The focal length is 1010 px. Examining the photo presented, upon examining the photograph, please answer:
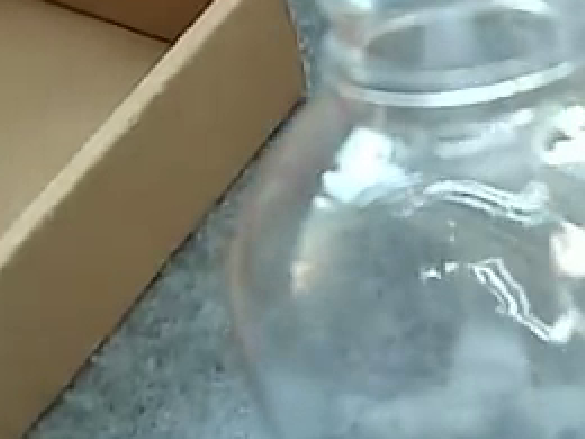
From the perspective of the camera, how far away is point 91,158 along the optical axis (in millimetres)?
209

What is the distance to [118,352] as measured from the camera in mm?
230

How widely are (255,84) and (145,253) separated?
0.05 meters

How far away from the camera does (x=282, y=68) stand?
252mm

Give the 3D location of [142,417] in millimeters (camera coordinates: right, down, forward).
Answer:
(-32, 42, 217)

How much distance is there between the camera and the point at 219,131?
240mm

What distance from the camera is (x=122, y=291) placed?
231 millimetres

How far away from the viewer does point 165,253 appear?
23.9 centimetres

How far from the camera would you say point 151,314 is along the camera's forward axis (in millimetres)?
234

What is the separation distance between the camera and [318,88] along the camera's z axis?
26.3cm

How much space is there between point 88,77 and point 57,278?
3.58 inches

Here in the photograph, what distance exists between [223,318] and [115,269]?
0.03m

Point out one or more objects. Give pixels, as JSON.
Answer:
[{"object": "upright clear bottle", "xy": [473, 291]}]

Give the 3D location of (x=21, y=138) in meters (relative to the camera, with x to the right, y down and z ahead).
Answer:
(-0.070, -0.021, 0.279)

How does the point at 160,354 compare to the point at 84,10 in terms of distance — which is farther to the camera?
the point at 84,10
